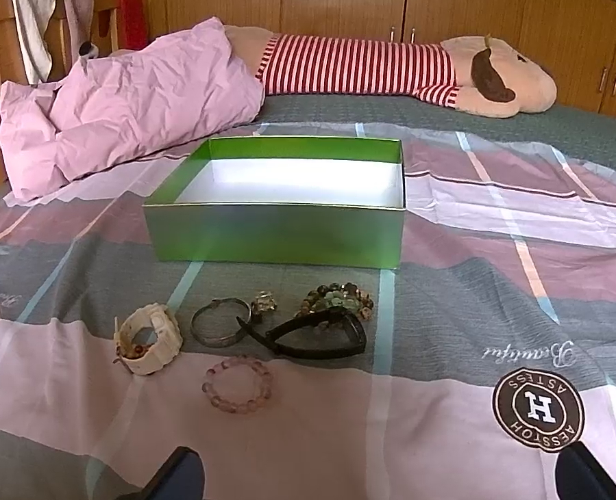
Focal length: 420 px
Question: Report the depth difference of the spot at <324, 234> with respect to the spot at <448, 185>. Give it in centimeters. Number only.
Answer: -18.8

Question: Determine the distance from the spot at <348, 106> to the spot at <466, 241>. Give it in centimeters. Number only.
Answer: 62.1

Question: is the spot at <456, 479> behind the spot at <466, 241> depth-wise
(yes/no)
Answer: no

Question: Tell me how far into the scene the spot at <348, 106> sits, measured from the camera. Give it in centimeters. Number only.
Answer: 98.2

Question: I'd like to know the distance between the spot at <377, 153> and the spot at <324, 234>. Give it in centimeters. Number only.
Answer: 20.5

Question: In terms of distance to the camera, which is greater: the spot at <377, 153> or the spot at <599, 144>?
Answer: spot at <599, 144>

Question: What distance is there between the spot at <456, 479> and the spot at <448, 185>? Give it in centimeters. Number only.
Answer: 45.7

